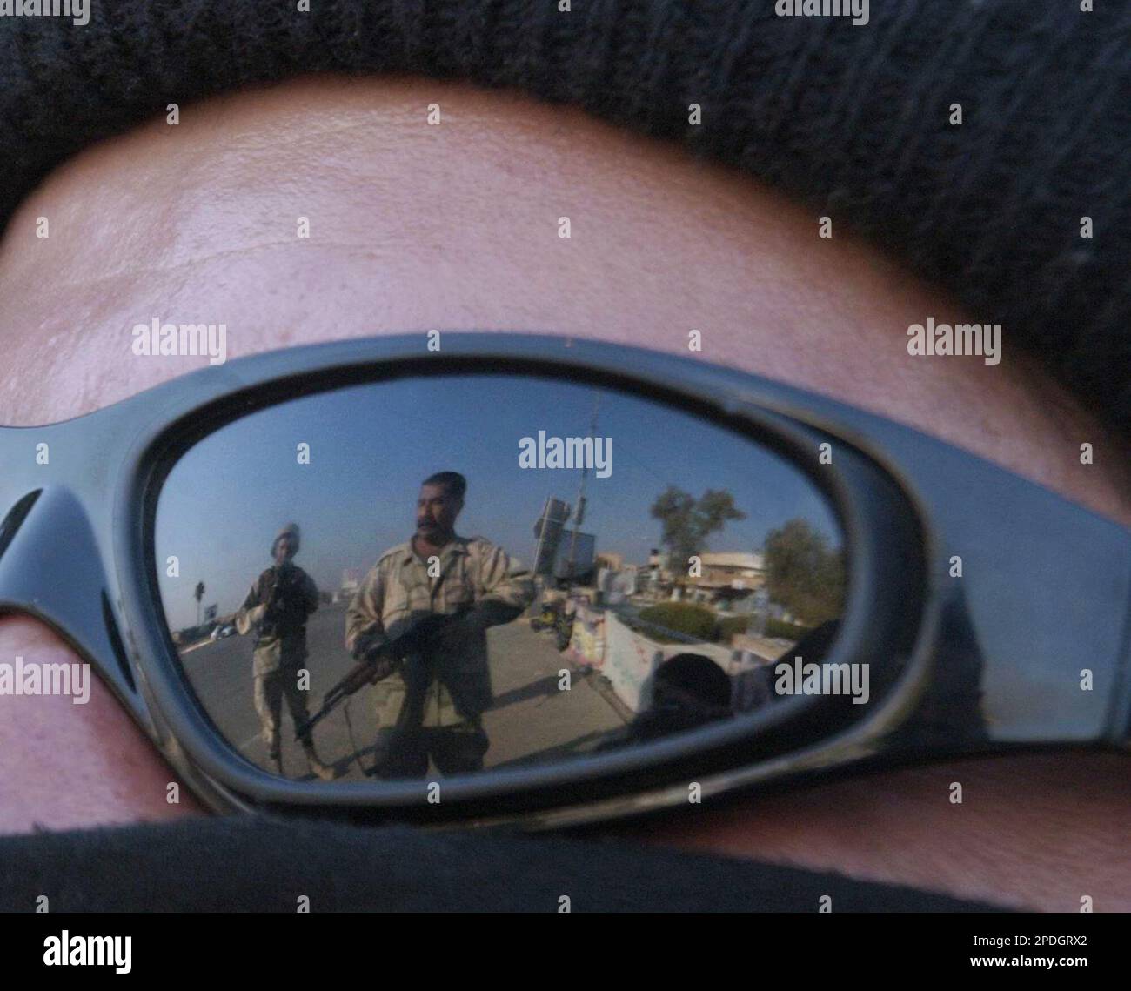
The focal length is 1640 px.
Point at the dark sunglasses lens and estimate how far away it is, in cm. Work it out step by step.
Position in the image: (487, 573)
Endpoints: (159, 585), (844, 562)
Size in the image = sqrt((844 - 159)^2 + (585 - 562)^2) = 685 px
True size ≈ 5.8 cm
Depth = focal length * true size / size in the image = 1640 * 5.8 / 685 = 13.9 cm
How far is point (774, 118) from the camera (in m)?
0.151
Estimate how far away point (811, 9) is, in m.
0.152
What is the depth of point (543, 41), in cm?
15.7
